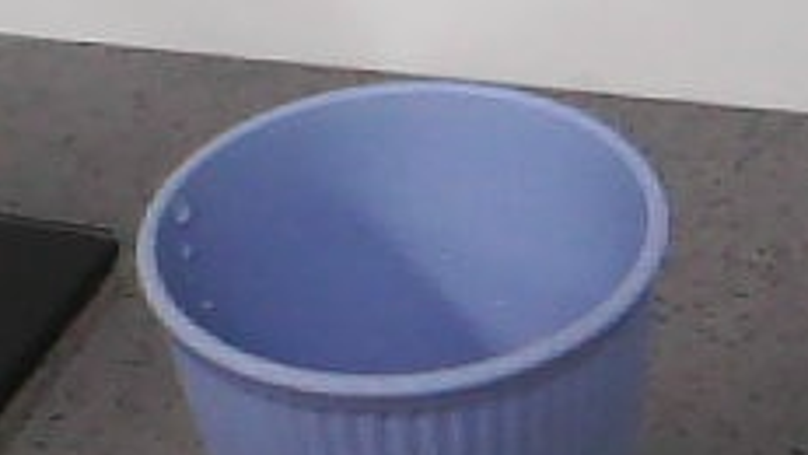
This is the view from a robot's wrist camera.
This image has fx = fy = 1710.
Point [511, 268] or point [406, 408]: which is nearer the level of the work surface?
point [511, 268]
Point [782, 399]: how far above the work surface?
0.0 centimeters
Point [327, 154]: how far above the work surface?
9.8 centimeters
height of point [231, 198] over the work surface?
9.9 centimeters
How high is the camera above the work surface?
26.0 centimeters
